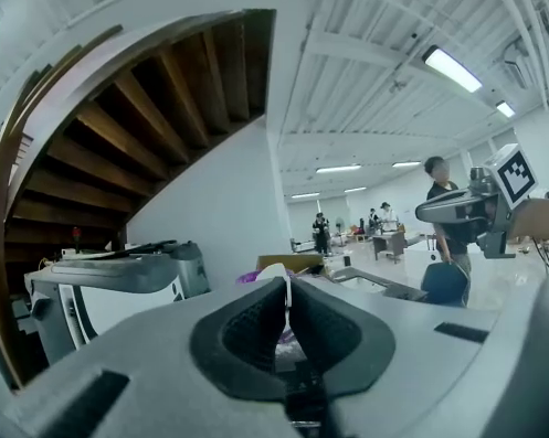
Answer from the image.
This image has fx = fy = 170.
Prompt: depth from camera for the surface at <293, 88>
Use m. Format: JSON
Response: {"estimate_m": 1.269}

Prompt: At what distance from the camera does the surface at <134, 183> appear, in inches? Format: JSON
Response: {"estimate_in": 50.1}

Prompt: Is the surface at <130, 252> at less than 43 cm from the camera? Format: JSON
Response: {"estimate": false}

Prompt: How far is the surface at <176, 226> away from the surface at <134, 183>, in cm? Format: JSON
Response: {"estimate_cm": 60.0}

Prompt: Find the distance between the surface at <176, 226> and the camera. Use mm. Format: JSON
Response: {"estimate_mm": 1646}

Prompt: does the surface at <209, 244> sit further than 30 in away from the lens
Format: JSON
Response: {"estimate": true}

